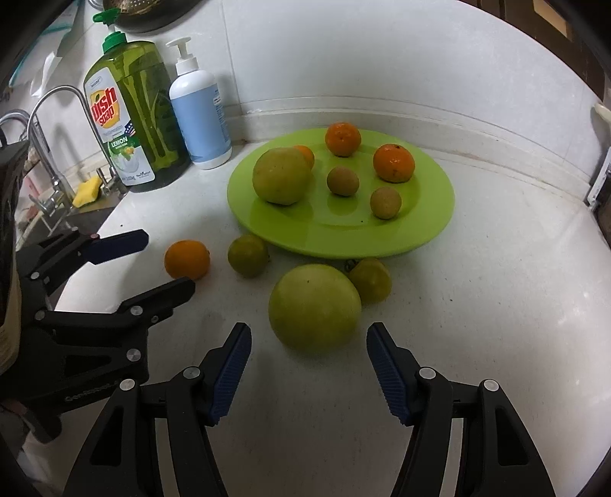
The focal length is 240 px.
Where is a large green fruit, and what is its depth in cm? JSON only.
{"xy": [315, 304], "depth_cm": 10.6}
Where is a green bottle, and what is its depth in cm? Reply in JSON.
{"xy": [130, 132], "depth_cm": 18.8}
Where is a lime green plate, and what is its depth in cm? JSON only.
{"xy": [325, 225], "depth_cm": 18.4}
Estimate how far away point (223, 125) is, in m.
0.247
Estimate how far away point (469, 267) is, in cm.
15.8
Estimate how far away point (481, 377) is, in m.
0.107
